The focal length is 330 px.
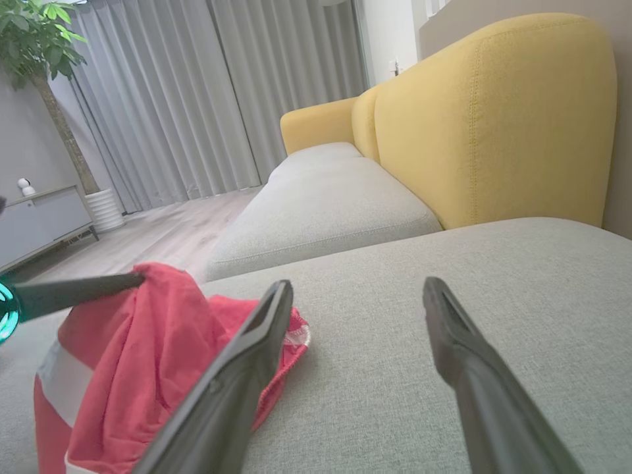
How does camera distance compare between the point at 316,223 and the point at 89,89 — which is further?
the point at 89,89

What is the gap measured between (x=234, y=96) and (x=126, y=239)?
1.849 m

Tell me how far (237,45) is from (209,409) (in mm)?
4016

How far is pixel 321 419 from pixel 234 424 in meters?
0.182

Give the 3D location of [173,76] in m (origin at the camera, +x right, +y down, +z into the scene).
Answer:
(-1.434, -1.623, 3.579)

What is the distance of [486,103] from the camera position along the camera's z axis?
55.7cm

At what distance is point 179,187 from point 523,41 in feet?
12.889

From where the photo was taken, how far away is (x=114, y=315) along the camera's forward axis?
26.4cm

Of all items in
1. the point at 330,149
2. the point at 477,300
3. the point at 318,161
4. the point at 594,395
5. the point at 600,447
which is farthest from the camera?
the point at 330,149

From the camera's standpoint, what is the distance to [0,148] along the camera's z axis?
2.684 meters

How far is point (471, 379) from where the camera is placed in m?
0.066

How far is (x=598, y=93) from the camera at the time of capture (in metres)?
0.526

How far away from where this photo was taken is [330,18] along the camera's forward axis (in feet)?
11.192

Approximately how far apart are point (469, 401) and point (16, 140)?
3.771m

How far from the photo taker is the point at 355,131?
2.474m

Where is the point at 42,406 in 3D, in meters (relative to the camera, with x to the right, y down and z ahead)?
(-0.196, 0.122, 0.238)

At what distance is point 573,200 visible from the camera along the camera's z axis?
1.926 feet

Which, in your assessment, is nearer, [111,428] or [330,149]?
[111,428]

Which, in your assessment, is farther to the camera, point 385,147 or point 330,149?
point 330,149

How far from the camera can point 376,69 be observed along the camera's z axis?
9.389ft

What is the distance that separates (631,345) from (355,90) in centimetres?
379.6

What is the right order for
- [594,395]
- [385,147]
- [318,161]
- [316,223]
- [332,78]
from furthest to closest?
[332,78] > [318,161] > [385,147] > [316,223] > [594,395]

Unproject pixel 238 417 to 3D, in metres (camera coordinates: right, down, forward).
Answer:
(-0.017, 0.039, 0.070)
